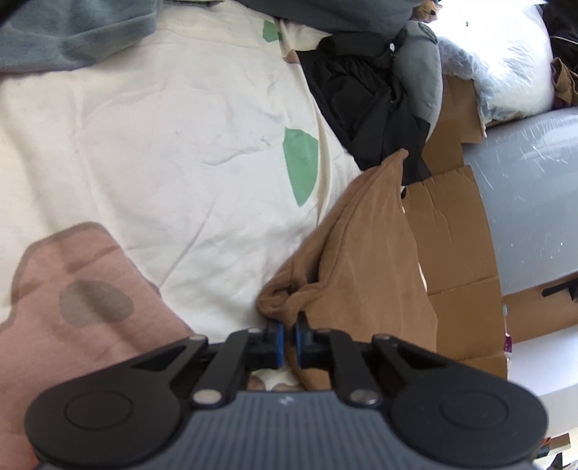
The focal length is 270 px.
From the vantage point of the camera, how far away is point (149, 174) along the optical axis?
11.6cm

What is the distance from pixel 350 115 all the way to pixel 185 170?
0.255 m

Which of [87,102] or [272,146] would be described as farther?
[272,146]

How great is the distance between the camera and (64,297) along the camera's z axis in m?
0.075

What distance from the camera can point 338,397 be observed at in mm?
60

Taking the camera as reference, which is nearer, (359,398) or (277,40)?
(359,398)

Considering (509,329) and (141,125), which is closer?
(141,125)

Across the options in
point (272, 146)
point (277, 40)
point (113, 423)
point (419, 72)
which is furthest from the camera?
point (419, 72)

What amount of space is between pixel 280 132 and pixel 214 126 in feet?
0.215

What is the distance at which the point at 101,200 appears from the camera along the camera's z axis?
96 millimetres

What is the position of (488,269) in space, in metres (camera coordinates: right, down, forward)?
(0.511, 0.035, 0.533)

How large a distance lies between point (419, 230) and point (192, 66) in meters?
0.644

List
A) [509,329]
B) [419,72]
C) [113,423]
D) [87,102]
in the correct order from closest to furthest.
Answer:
[113,423]
[87,102]
[419,72]
[509,329]

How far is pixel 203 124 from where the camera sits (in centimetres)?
14.6

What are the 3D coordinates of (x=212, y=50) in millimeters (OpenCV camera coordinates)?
(-60, -168, 167)

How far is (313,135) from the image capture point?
234 millimetres

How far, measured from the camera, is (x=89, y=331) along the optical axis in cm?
8.1

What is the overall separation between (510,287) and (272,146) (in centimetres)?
72.2

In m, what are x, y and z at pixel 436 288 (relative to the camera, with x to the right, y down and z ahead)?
(0.395, 0.088, 0.621)

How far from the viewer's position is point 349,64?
295 millimetres

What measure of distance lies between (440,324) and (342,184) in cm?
54.9

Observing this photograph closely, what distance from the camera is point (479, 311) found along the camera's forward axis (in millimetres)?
548

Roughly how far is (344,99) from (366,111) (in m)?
0.037
